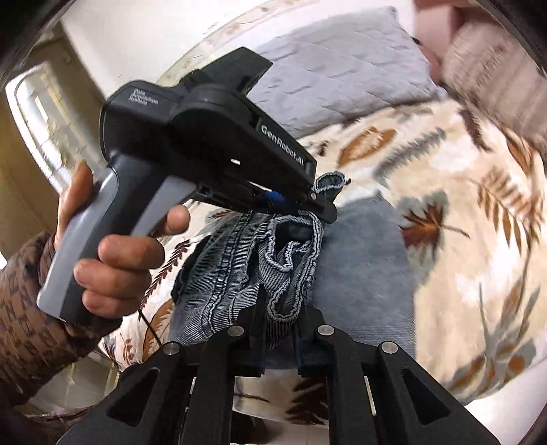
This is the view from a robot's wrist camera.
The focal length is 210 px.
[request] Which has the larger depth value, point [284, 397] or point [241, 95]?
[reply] point [284, 397]
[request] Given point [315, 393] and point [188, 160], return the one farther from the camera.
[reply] point [315, 393]
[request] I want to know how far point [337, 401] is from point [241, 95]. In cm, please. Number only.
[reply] 12.4
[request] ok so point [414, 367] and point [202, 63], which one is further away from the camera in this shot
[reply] point [202, 63]
